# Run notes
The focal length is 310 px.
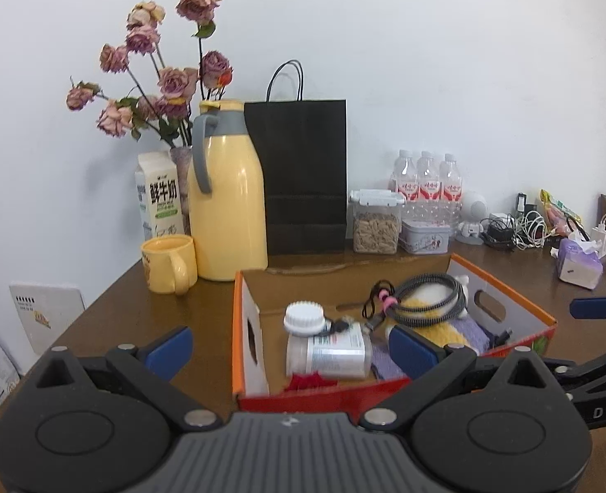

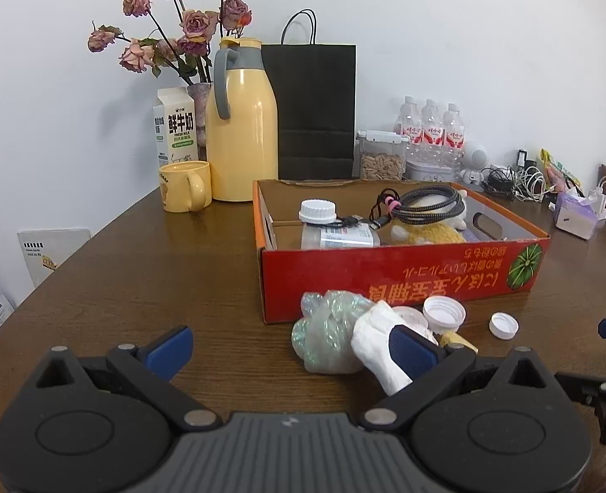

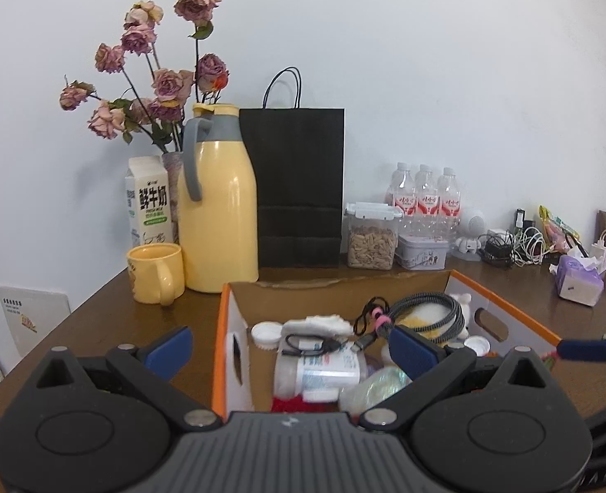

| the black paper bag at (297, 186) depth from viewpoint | 61 centimetres |
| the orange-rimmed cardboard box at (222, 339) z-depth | 24 centimetres |
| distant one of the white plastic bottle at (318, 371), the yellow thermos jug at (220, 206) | the yellow thermos jug |
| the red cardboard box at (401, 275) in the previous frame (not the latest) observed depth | 25 centimetres |
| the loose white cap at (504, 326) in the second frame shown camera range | 23 centimetres |
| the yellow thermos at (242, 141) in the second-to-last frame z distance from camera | 52 centimetres |
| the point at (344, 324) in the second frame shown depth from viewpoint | 19 centimetres |
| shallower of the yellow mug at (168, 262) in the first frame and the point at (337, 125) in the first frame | the yellow mug at (168, 262) in the first frame |
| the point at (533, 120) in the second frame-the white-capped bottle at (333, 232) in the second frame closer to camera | the white-capped bottle at (333, 232) in the second frame |
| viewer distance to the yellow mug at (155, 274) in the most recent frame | 43 centimetres |
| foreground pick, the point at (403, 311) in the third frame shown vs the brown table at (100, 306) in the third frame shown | the point at (403, 311) in the third frame shown |
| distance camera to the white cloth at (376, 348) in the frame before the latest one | 16 centimetres |
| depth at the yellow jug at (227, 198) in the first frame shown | 49 centimetres |
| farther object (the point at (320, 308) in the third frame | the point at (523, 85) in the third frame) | the point at (523, 85) in the third frame |
